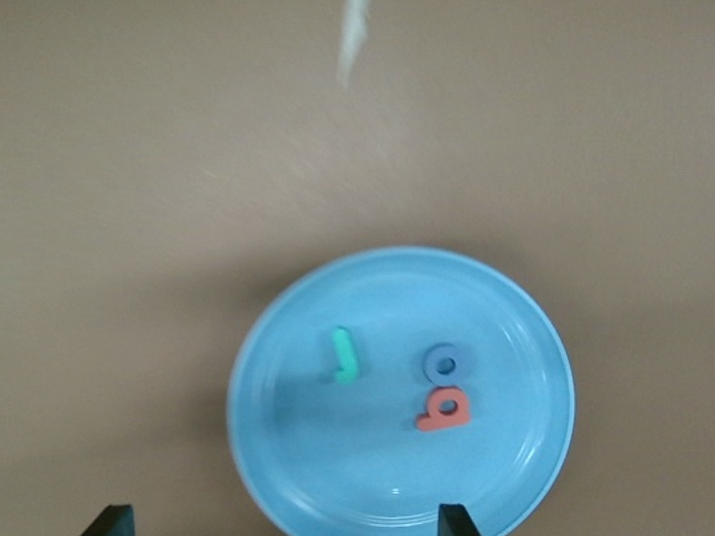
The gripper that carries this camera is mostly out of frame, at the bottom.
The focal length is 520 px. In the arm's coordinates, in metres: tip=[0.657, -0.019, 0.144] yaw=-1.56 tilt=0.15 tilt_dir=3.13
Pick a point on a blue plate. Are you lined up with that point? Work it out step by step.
Blue plate: at (332, 385)
Going straight down, the gripper lands at: (303, 369)
Error right in the picture: about 0.017 m
Error up in the picture: about -0.011 m
Picture right, in the arm's axes = (cos(yaw), sin(yaw)) = (cos(-1.56), sin(-1.56)) = (0.011, -1.000)
Picture up, in the arm's axes = (-sin(yaw), cos(yaw)) = (1.000, 0.011)
Move = error right * picture right + error up * picture up = 0.017 * (0.011, -1.000) + (-0.011) * (1.000, 0.011) = (-0.011, -0.017) m
Goal = tip + move = (0.657, -0.019) + (-0.011, -0.017) = (0.646, -0.036) m
Length of the move = sqrt((-0.011)^2 + (-0.017)^2) = 0.02025 m
Lined up (within 0.02 m)? 0.02025 >= 0.02, so no
